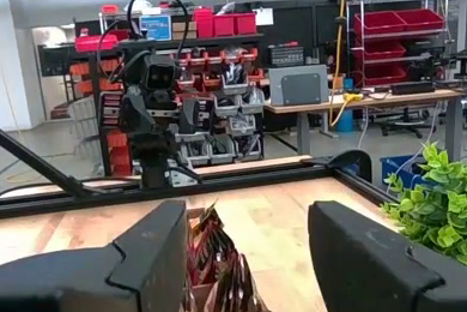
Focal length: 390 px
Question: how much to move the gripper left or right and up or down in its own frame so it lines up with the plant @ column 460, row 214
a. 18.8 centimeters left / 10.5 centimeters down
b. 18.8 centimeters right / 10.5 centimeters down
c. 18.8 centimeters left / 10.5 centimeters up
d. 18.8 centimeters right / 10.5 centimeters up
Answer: b

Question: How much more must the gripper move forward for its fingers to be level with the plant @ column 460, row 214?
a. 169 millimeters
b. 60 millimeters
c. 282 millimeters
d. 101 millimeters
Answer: a

